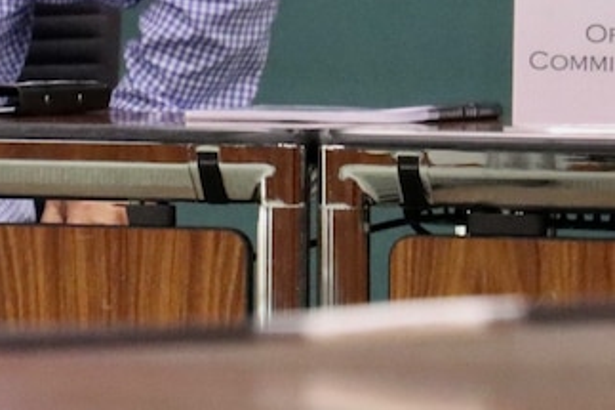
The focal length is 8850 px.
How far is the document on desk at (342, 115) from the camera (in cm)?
798.3
